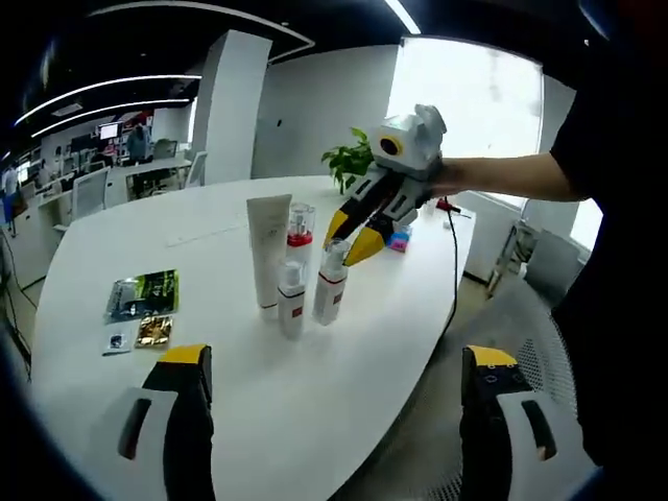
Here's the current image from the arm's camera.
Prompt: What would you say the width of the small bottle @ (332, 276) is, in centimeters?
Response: 3.3 cm

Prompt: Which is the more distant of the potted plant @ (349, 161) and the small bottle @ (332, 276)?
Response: the potted plant

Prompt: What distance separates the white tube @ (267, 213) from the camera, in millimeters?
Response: 240 mm

